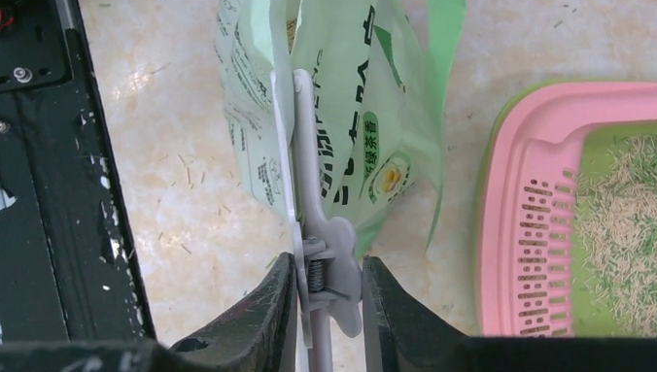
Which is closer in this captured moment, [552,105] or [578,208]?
[552,105]

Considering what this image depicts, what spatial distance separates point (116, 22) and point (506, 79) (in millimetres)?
380

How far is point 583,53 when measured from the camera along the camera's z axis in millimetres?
424

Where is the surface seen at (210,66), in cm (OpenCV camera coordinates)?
(-11.1, -11.2, 40.7)

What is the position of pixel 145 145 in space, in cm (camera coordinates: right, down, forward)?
(-16.9, -3.7, 39.7)

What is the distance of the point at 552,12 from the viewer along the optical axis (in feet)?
1.401

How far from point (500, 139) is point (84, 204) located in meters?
0.362

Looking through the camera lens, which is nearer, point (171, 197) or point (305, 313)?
point (305, 313)

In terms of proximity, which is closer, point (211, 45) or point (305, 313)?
point (305, 313)

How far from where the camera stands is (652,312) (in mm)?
393

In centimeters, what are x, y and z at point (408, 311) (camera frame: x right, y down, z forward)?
(1.8, 2.8, 9.2)

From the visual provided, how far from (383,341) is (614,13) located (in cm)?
49.8

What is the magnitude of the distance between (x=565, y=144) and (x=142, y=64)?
0.373m

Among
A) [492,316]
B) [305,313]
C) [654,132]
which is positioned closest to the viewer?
[305,313]

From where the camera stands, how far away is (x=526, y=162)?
0.305 meters

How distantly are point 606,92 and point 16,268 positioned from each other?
0.513 m

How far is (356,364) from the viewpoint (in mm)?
383

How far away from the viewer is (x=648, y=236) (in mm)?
390

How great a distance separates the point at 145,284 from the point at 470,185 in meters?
0.319

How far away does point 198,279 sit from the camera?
1.267 ft

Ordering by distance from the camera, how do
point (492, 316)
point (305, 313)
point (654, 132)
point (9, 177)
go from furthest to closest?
point (654, 132)
point (9, 177)
point (492, 316)
point (305, 313)

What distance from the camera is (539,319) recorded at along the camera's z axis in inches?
11.88

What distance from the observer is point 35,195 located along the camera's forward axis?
0.382m
